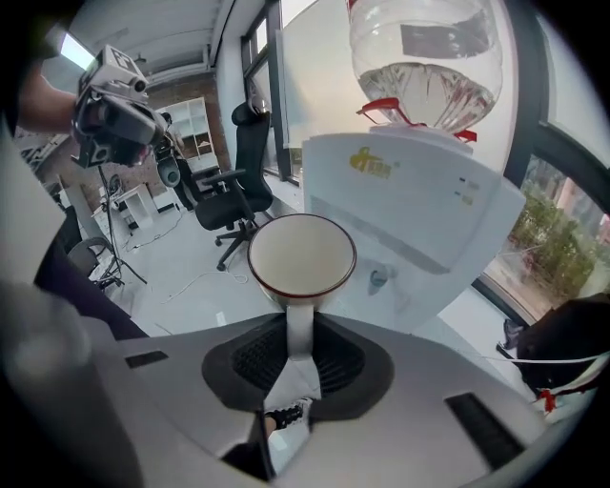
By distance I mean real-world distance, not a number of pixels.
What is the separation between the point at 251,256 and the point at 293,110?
5.109ft

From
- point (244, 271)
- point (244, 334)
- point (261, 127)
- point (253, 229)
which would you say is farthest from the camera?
point (253, 229)

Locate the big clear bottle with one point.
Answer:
(426, 58)

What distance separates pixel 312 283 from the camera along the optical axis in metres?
0.096

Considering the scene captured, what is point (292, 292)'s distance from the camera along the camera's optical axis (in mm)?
92

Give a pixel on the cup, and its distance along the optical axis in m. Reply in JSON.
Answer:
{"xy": [300, 258], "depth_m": 0.106}

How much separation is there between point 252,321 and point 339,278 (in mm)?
65

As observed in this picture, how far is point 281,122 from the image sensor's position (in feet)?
3.925

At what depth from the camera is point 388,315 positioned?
0.750ft

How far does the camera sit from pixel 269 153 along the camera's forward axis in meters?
1.696

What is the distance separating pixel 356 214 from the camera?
0.632 feet

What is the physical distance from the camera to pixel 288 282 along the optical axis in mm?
97

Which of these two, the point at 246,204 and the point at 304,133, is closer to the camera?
the point at 246,204

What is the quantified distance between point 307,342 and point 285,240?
7.8cm

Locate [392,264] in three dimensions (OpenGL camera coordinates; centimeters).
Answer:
(12.5, -3.2, -18.4)

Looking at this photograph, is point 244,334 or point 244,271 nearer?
point 244,334

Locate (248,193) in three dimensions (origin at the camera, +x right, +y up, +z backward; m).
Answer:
(-0.430, 0.377, -1.036)

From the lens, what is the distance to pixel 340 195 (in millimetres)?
202

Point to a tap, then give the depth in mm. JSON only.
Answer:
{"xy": [380, 279], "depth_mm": 193}

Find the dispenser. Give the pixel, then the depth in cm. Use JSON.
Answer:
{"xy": [420, 224], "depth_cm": 12.2}

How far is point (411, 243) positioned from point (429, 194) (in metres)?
0.059
